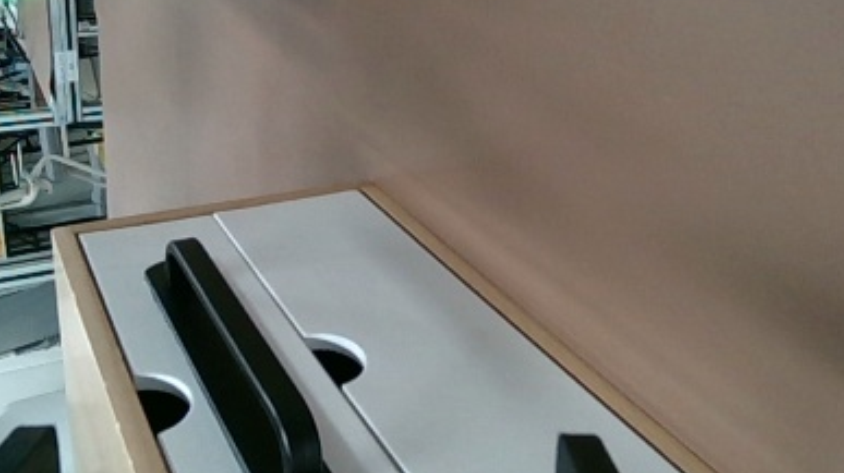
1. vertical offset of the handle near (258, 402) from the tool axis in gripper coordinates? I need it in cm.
6.8 down
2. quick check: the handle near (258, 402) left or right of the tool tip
left
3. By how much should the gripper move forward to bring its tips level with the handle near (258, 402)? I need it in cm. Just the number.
17.8
